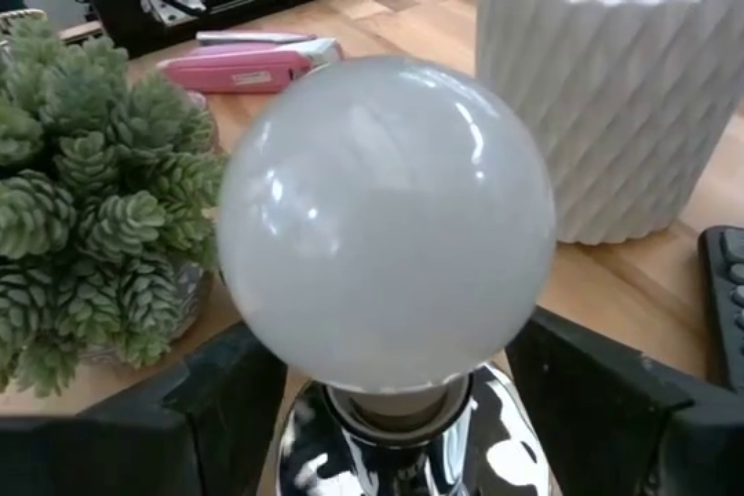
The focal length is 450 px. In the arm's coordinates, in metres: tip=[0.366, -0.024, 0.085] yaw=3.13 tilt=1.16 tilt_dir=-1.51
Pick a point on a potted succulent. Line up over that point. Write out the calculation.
Potted succulent: pixel (51, 207)
Spot straight below the gripper: (405, 323)
Error right in the image: about -0.096 m
Error up in the image: about 0.034 m
Image right, in the arm's axes = (cos(yaw), sin(yaw)) = (cos(3.13), sin(3.13)) = (-1.000, 0.012)
Image up, in the arm's axes = (-sin(yaw), cos(yaw)) = (-0.012, -1.000)
Move = error right * image right + error up * image up = -0.096 * (-1.000, 0.012) + 0.034 * (-0.012, -1.000) = (0.096, -0.035) m
Goal = tip + move = (0.366, -0.024) + (0.096, -0.035) = (0.462, -0.059) m
Distance to move = sqrt(0.096^2 + (-0.035)^2) = 0.102 m
Lined up before moving (within 0.02 m)? 0.102 >= 0.02, so no
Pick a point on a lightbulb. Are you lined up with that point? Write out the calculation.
Lightbulb: pixel (386, 219)
Spot straight below the gripper: (405, 323)
Error right in the image: about 0.001 m
Error up in the image: about -0.018 m, ignoring height (the point only appears above the landing spot because of the viewpoint)
Image right, in the arm's axes = (cos(yaw), sin(yaw)) = (cos(3.13), sin(3.13)) = (-1.000, 0.012)
Image up, in the arm's axes = (-sin(yaw), cos(yaw)) = (-0.012, -1.000)
Move = error right * image right + error up * image up = 0.001 * (-1.000, 0.012) + (-0.018) * (-0.012, -1.000) = (-0.001, 0.018) m
Goal = tip + move = (0.366, -0.024) + (-0.001, 0.018) = (0.365, -0.006) m
Distance to move = sqrt((-0.001)^2 + 0.018^2) = 0.018 m
Lined up (within 0.02 m)? 0.018 < 0.02, so yes
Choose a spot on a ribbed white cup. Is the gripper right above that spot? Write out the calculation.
Ribbed white cup: pixel (630, 95)
Spot straight below the gripper: (405, 323)
Error right in the image: about 0.090 m
Error up in the image: about 0.092 m
Image right, in the arm's axes = (cos(yaw), sin(yaw)) = (cos(3.13), sin(3.13)) = (-1.000, 0.012)
Image up, in the arm's axes = (-sin(yaw), cos(yaw)) = (-0.012, -1.000)
Move = error right * image right + error up * image up = 0.090 * (-1.000, 0.012) + 0.092 * (-0.012, -1.000) = (-0.091, -0.091) m
Goal = tip + move = (0.366, -0.024) + (-0.091, -0.091) = (0.275, -0.115) m
Distance to move = sqrt((-0.091)^2 + (-0.091)^2) = 0.129 m
Lined up (within 0.02 m)? 0.129 >= 0.02, so no
